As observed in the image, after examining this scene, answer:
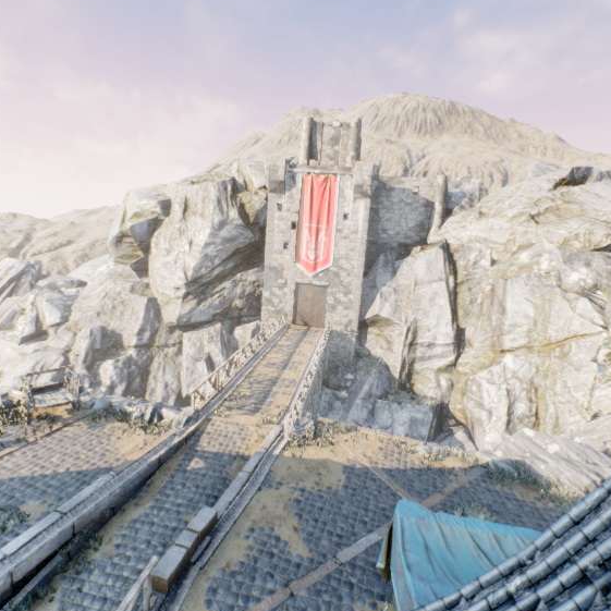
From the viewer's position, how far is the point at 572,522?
3.03 meters

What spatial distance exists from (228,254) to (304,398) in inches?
784

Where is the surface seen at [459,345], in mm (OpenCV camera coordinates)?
(11976, 3100, 27249)

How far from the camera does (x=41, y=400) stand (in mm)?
13791

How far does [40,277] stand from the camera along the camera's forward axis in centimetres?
3885

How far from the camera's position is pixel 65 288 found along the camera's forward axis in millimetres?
38255

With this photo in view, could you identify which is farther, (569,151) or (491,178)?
(569,151)

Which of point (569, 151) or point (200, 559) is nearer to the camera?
point (200, 559)

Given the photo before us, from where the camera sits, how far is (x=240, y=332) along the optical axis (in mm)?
34254

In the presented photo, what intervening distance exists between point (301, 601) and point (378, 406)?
68.4ft

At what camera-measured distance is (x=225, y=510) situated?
1001 cm

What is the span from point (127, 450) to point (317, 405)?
54.7 feet

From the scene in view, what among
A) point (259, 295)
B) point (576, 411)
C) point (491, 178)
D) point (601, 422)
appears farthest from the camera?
point (491, 178)

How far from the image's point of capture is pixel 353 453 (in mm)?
13291

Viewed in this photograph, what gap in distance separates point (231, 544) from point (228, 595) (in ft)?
4.33

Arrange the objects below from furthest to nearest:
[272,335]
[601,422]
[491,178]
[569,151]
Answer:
[569,151]
[491,178]
[272,335]
[601,422]

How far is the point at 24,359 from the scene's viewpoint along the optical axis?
32290 mm

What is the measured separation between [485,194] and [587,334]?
1699 cm

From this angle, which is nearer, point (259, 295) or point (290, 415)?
point (290, 415)

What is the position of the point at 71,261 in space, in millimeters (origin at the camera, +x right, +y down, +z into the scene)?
(-34637, -6521, 51459)

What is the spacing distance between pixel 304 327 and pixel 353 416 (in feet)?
29.2

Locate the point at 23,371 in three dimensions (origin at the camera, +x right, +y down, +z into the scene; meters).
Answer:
(-24.37, 5.69, 30.32)

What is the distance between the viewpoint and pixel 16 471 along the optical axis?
1104 centimetres
